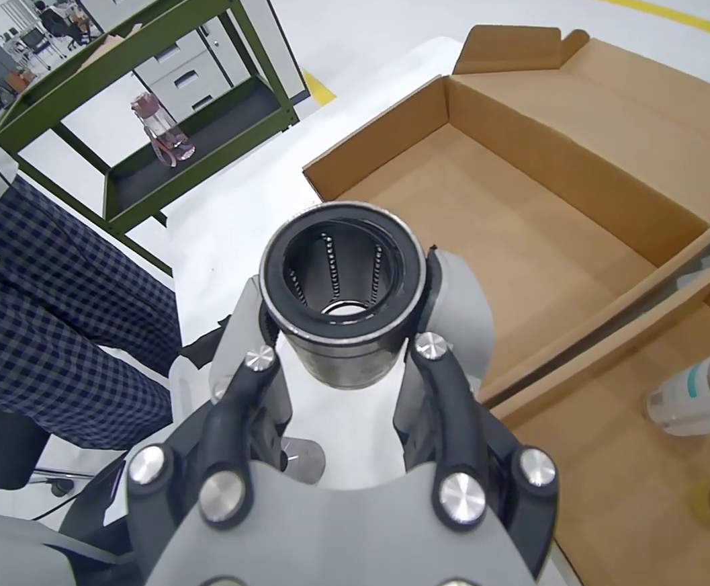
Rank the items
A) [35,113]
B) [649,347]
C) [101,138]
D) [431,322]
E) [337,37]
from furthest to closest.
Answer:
1. [101,138]
2. [337,37]
3. [35,113]
4. [649,347]
5. [431,322]

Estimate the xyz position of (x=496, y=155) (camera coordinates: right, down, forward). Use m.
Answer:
(0.168, -0.165, 0.369)

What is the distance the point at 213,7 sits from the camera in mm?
653

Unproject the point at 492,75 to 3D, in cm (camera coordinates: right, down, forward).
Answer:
(17.2, -27.3, 37.6)

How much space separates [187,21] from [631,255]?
92.6cm

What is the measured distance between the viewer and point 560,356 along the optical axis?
0.207 meters

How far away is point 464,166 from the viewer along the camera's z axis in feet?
1.246

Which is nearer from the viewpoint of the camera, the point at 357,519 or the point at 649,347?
the point at 357,519

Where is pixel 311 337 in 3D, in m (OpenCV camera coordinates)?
(-0.014, 0.013, 0.097)

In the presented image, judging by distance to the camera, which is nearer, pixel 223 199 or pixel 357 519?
pixel 357 519

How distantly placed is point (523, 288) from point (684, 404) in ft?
0.471

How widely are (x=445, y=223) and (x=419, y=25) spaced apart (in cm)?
207.7

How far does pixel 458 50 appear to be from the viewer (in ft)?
1.600

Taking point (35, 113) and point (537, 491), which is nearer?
point (537, 491)

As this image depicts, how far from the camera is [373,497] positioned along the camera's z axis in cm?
6.1

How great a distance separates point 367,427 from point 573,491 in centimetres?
16.4

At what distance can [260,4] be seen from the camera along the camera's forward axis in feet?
4.775

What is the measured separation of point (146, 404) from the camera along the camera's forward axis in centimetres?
65.9

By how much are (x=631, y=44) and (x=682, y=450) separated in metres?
1.752

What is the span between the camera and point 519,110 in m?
0.303

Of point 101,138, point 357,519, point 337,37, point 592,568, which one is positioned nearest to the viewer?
point 357,519

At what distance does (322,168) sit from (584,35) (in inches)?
16.66

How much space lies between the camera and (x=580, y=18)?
133.2 cm
